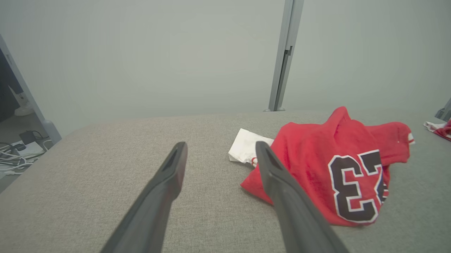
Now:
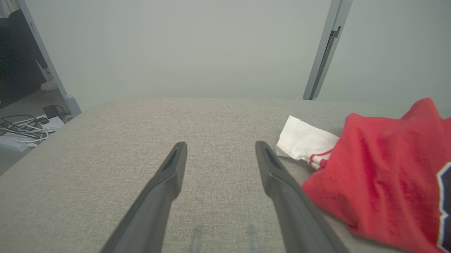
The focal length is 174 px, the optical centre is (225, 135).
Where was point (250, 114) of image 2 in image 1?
[214, 129]
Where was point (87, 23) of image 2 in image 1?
[63, 53]
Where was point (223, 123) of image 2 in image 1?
[190, 138]
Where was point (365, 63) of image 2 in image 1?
[318, 74]
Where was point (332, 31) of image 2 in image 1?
[286, 50]
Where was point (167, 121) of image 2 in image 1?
[142, 140]
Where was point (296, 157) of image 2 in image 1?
[243, 161]
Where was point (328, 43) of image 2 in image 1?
[283, 60]
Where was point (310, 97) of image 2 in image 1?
[275, 108]
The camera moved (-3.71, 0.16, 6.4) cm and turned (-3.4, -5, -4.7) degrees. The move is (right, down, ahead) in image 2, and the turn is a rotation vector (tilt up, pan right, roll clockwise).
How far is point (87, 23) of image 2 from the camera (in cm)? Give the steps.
Same point in image 1: (63, 53)
Lens distortion: too large to triangulate
Depth by eye ~ 54.4 cm
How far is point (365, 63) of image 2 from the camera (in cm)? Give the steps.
Same point in image 1: (318, 74)
Lens distortion: too large to triangulate
Depth by eye ~ 62.2 cm
